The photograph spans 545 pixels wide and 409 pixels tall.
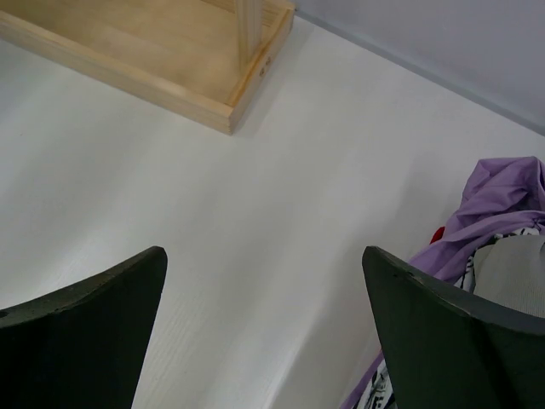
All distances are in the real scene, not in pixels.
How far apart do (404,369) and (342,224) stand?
36.6 centimetres

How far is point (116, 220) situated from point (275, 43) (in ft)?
1.17

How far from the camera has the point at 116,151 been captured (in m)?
0.48

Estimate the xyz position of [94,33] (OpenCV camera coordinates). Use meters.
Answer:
(-0.289, -0.283, 0.537)

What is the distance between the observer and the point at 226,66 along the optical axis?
0.53 metres

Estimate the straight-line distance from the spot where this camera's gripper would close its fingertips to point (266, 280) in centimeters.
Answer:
29.3

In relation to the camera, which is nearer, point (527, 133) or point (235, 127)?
point (235, 127)

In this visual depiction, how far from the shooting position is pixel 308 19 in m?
0.61

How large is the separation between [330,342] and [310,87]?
0.39m

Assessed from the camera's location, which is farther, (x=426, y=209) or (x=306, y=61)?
(x=306, y=61)

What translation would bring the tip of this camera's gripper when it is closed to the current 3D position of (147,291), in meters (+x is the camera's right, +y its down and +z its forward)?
(-0.044, 0.012, -0.023)

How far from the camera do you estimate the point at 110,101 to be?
0.50m

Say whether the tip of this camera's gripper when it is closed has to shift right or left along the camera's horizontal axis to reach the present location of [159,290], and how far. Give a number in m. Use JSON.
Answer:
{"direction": "left", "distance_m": 0.044}

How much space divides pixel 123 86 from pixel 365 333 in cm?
49.2

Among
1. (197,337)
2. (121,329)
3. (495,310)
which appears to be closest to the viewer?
(495,310)

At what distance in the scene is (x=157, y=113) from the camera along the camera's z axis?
1.650 ft

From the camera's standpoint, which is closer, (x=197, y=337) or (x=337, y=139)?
(x=197, y=337)

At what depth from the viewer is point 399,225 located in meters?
0.47

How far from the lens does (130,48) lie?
53.3 cm

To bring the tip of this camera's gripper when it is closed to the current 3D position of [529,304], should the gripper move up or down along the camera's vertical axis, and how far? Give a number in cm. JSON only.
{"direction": "down", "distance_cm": 4.7}

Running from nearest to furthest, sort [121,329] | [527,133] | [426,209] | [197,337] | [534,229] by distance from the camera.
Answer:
[121,329] → [534,229] → [197,337] → [426,209] → [527,133]

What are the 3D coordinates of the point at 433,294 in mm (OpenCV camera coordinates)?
(44, 24, 91)

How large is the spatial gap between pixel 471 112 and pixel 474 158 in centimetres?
8.6

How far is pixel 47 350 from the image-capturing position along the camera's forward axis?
0.228 feet

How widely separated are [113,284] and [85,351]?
0.02 meters

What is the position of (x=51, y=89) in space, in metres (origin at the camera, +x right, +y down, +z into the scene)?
(-0.337, -0.179, 0.502)

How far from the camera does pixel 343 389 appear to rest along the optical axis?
396 millimetres
